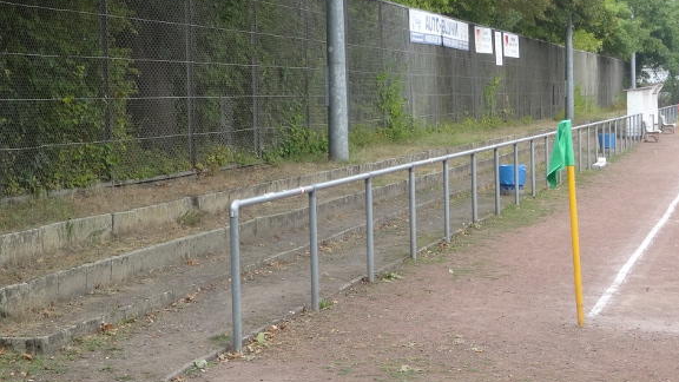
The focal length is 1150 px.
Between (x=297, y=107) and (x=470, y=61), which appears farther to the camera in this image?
(x=470, y=61)

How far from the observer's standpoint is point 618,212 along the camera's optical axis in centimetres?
1631

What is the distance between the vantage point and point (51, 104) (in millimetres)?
11815

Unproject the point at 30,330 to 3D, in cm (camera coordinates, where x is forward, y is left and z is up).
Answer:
(757, 202, -91)

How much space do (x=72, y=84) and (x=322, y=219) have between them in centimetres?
359

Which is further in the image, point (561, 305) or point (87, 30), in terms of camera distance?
point (87, 30)

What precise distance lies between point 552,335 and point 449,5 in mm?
31165

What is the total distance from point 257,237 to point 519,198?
20.5ft

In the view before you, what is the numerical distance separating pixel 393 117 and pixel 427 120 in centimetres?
301

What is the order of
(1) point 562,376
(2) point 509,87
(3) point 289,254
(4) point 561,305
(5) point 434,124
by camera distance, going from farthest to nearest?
(2) point 509,87
(5) point 434,124
(3) point 289,254
(4) point 561,305
(1) point 562,376

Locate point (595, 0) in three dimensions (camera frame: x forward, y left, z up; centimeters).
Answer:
(4219, -943, 700)

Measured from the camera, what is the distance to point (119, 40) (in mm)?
13159

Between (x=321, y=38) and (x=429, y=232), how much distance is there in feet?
22.8

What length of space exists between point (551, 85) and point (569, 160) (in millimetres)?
34958

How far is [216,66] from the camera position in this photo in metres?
15.5

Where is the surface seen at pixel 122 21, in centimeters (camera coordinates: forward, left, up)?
(1319, 250, 194)

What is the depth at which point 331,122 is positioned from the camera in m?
18.2

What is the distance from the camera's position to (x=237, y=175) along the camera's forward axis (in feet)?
51.3

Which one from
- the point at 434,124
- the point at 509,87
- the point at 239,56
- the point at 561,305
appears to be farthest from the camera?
the point at 509,87

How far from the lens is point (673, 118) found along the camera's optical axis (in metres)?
55.5

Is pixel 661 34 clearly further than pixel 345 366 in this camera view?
Yes

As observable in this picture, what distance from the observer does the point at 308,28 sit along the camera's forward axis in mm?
19132

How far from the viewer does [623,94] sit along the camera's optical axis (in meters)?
67.7
